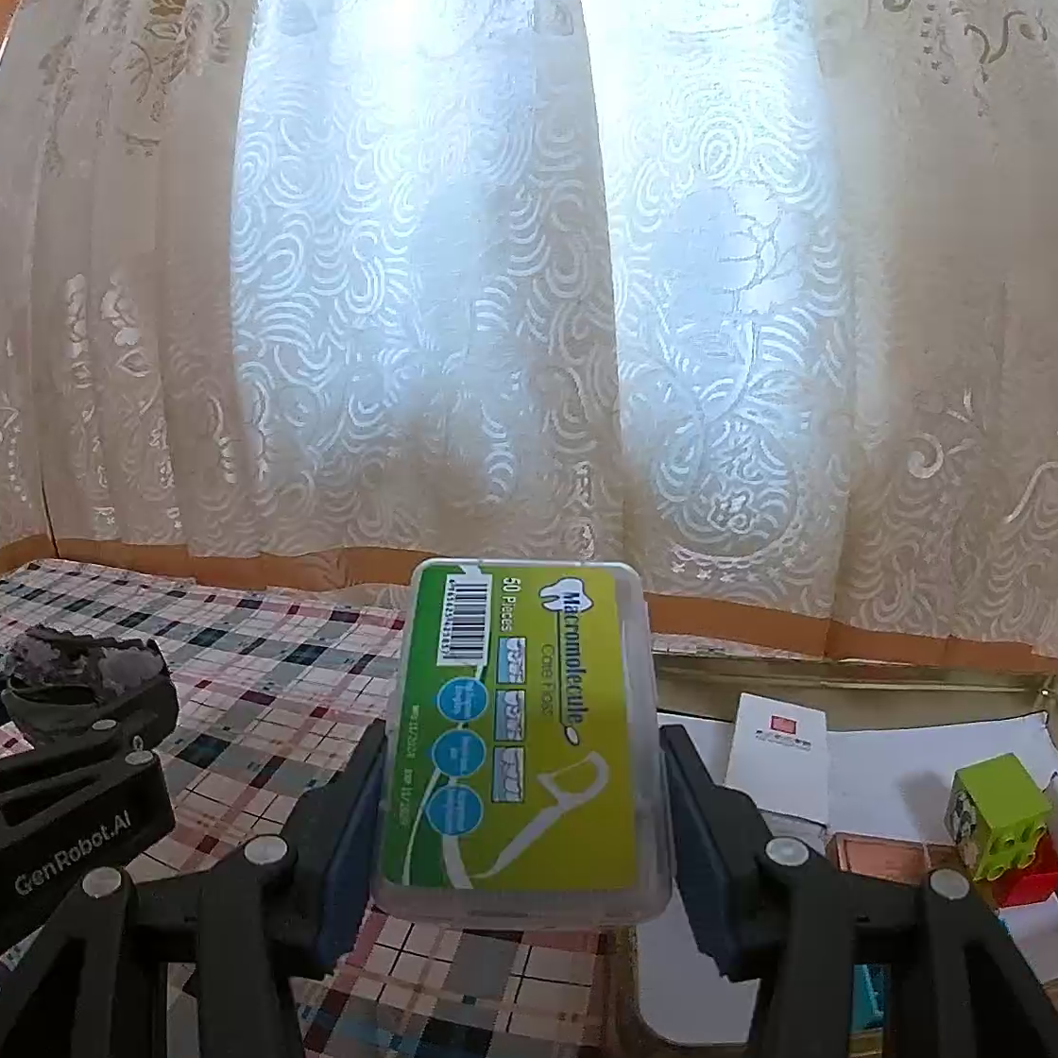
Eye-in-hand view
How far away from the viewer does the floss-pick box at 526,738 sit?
Around 4.0 inches.
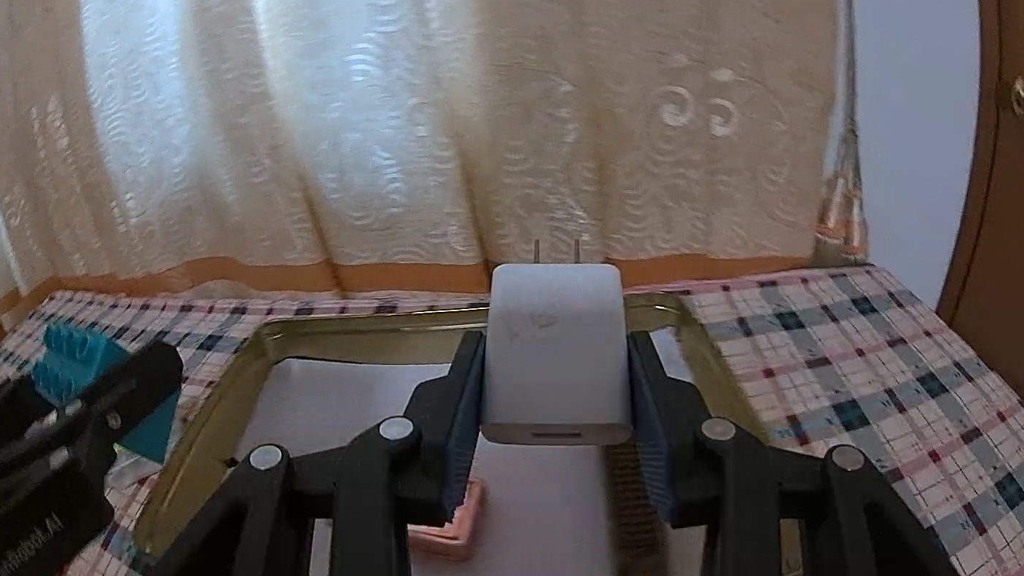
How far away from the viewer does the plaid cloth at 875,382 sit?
Around 9.2 inches.
